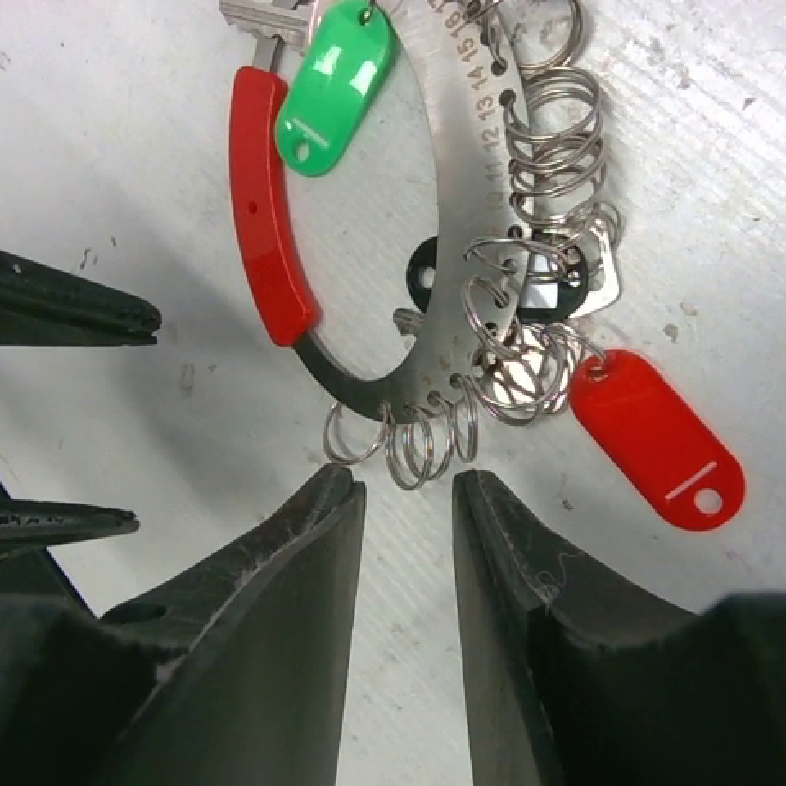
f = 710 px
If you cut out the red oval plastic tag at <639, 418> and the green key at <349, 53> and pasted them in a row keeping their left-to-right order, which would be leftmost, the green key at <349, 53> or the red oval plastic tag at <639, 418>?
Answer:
The green key
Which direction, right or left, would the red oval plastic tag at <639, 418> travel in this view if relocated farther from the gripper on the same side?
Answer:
Right
